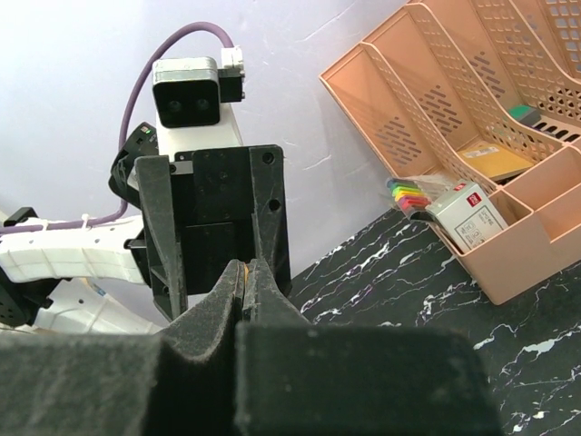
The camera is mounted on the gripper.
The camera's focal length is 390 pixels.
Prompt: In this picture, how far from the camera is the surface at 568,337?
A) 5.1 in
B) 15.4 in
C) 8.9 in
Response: B)

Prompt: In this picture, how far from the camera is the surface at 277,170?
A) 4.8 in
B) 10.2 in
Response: B)

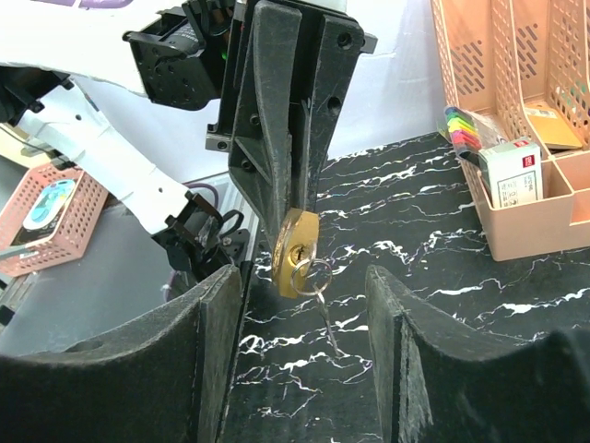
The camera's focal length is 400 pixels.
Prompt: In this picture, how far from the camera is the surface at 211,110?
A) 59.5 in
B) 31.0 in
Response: B)

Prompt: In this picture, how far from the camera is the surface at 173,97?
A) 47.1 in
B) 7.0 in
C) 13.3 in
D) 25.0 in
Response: C)

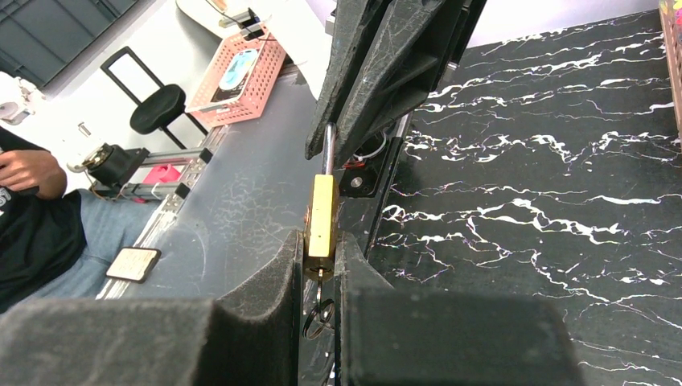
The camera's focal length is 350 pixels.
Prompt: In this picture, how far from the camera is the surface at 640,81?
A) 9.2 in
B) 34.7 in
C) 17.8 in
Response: C)

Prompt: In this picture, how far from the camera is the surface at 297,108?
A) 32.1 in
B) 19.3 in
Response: A)

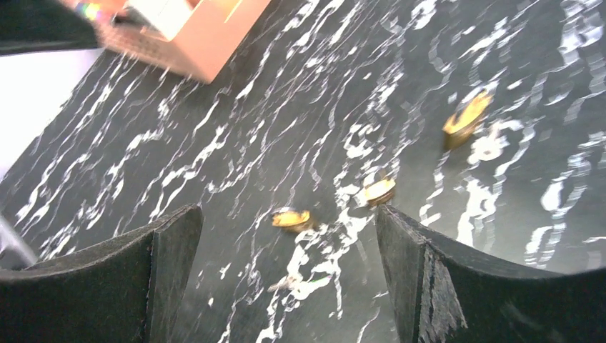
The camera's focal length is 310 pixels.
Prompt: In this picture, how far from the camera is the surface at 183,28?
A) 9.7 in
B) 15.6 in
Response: B)

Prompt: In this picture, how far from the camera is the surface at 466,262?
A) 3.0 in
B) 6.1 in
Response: A)

